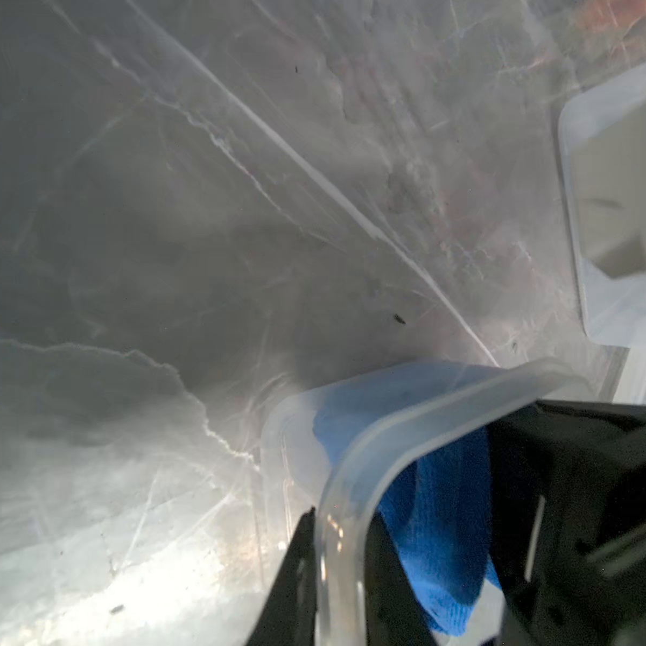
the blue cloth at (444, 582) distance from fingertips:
2 in
